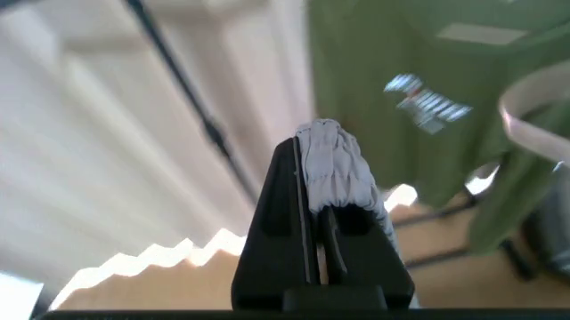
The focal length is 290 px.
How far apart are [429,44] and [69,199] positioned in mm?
1082

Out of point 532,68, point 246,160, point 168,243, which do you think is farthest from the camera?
point 168,243

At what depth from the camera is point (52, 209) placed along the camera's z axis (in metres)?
0.951

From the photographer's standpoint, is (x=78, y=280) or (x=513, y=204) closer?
(x=513, y=204)

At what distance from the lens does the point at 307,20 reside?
553 mm

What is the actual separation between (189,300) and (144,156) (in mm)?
792

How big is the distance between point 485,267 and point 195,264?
3.899 feet

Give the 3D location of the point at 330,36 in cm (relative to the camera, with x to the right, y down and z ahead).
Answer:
(9.0, -23.1, 55.0)

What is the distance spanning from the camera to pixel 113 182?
0.904 meters

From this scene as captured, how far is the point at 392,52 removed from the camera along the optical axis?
0.496 metres

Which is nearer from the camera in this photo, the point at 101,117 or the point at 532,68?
the point at 532,68

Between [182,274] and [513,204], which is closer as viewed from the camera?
[513,204]

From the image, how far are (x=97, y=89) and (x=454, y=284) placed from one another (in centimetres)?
121.0

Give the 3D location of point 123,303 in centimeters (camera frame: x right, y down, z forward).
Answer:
(-74.9, 68.2, 135.0)

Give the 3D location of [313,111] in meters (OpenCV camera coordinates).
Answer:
(0.075, -0.119, 0.734)

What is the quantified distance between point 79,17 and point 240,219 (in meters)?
0.841

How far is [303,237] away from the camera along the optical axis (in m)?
0.081

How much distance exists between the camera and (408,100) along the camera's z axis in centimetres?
55.4

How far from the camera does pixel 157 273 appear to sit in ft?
4.619

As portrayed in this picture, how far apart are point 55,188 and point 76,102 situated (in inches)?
14.51

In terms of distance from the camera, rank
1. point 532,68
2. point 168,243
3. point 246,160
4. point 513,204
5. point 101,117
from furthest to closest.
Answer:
point 168,243 → point 246,160 → point 101,117 → point 513,204 → point 532,68

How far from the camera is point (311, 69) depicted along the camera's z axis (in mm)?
629

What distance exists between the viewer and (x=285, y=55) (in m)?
0.628
